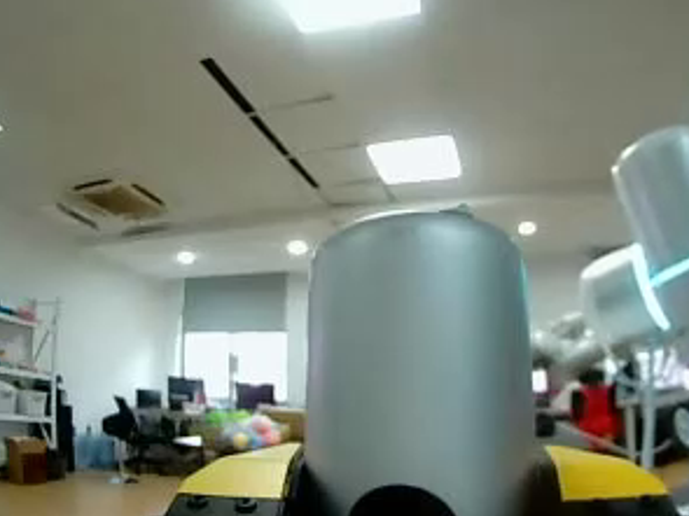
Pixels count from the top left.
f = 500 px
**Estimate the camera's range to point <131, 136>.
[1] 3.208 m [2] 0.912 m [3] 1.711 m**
1

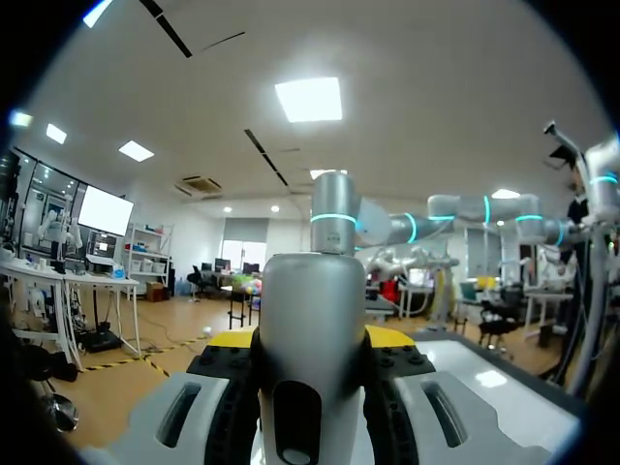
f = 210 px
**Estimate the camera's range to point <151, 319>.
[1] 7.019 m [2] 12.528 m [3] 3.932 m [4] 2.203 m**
4

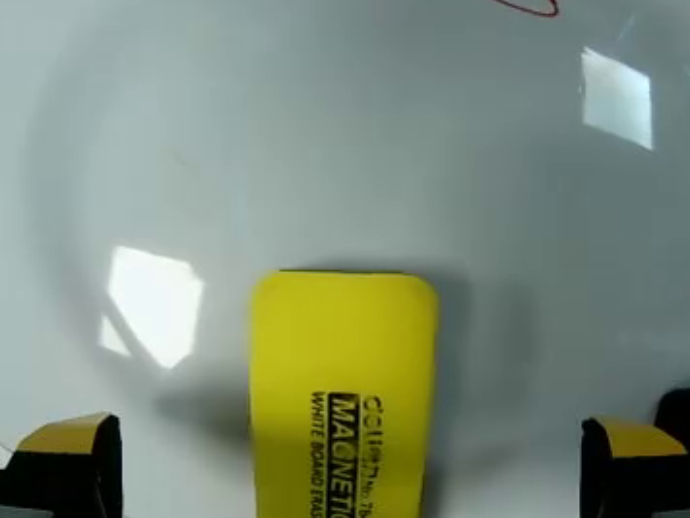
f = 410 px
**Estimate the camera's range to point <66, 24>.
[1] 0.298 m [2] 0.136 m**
2

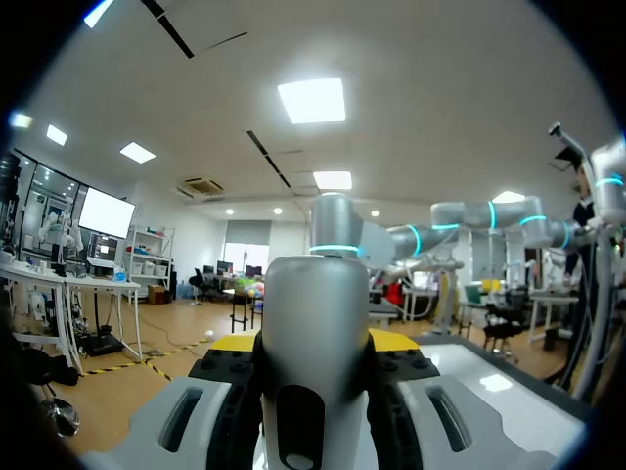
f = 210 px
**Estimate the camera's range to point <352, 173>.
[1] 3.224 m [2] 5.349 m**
1

